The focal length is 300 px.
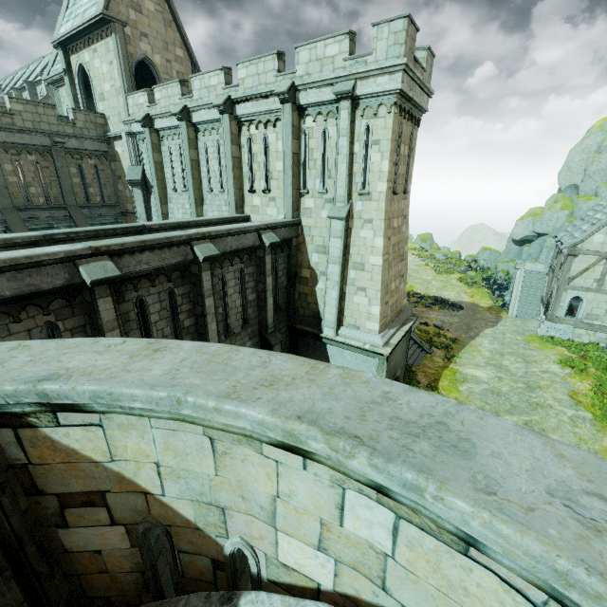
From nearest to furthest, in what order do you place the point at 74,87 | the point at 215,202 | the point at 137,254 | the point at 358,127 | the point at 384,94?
the point at 137,254
the point at 384,94
the point at 358,127
the point at 215,202
the point at 74,87

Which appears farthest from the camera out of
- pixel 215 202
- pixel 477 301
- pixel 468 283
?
pixel 468 283

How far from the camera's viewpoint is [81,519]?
9.82ft

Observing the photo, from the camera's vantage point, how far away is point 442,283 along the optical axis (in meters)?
38.2

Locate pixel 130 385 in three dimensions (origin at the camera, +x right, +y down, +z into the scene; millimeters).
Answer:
(-1324, 628, 2322)

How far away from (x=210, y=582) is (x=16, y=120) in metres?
24.1

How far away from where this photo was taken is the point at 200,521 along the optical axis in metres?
2.91

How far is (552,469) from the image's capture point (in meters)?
1.65

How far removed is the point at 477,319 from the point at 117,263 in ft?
100

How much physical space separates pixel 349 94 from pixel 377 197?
3.83m

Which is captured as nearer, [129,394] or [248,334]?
[129,394]

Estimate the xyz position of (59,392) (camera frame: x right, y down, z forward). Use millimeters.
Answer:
(-1872, 680, 2326)

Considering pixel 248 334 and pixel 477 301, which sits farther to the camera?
pixel 477 301

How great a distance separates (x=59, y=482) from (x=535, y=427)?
1963cm

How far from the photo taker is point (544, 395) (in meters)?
17.9

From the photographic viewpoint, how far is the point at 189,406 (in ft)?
7.25

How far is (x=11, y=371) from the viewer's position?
98.0 inches

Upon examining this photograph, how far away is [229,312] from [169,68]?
1932 centimetres

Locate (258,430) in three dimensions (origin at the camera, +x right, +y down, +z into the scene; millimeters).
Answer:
(-308, 866, 2076)

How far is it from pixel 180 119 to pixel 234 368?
1786 cm

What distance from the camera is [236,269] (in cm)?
1197

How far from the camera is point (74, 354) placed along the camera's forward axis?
275 centimetres

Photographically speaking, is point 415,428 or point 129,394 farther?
point 129,394
